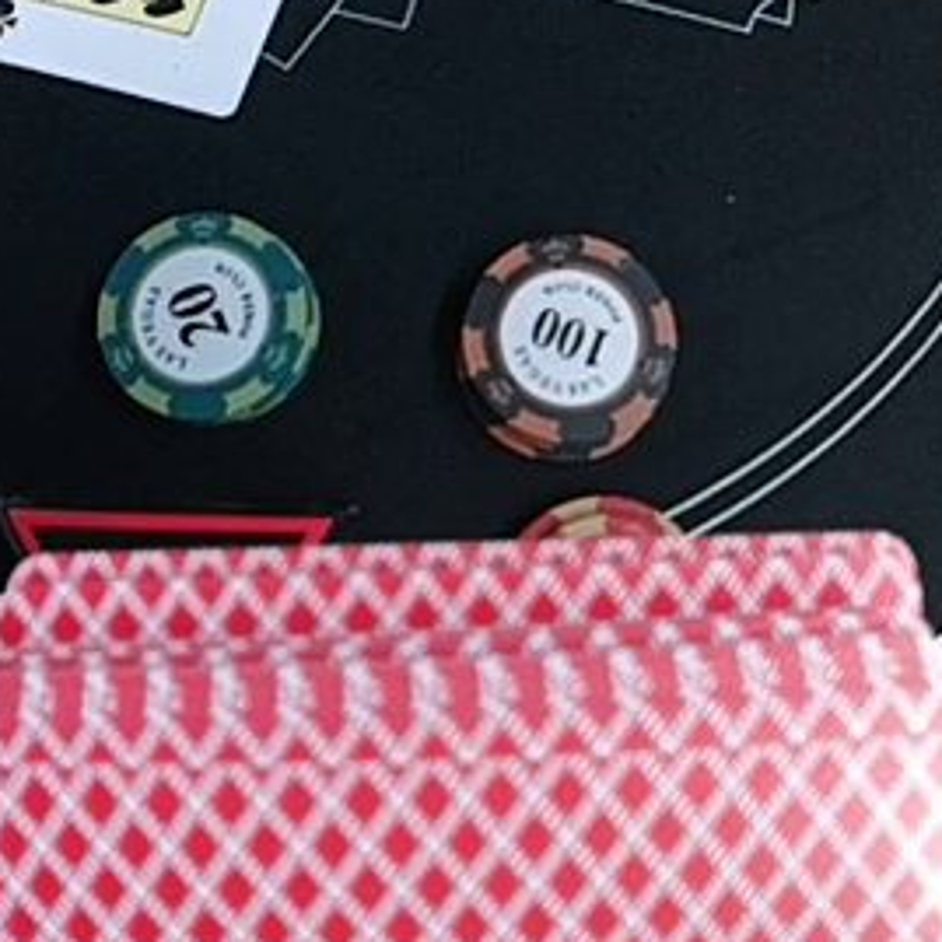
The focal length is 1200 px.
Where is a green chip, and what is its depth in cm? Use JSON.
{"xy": [208, 323], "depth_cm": 21.8}
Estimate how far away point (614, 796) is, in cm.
6.8
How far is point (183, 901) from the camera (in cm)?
6.7
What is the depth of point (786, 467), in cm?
22.9
